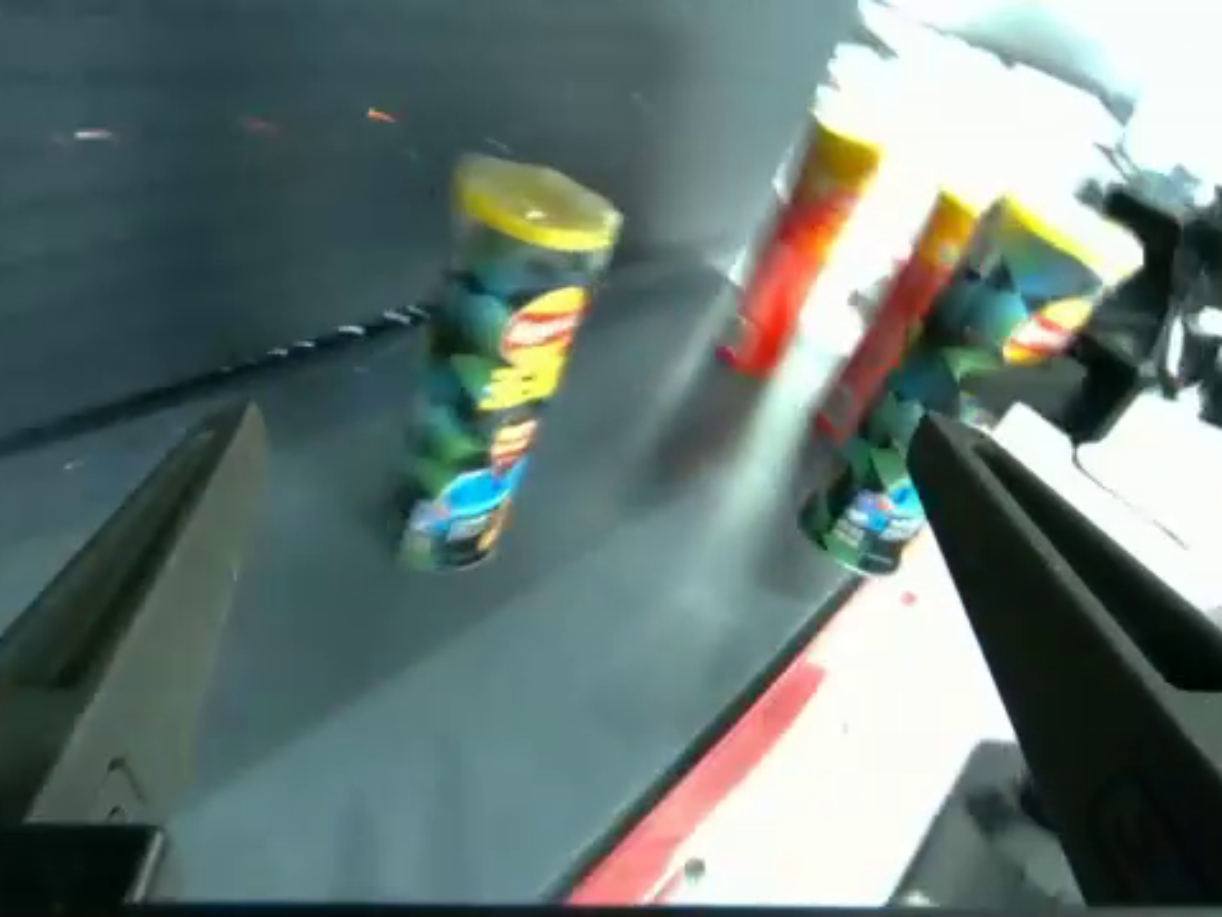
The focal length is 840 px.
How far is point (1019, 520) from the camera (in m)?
0.098
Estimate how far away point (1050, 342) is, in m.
0.414
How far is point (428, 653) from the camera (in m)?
0.412
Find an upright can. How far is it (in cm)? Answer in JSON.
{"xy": [482, 383], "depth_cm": 37.3}
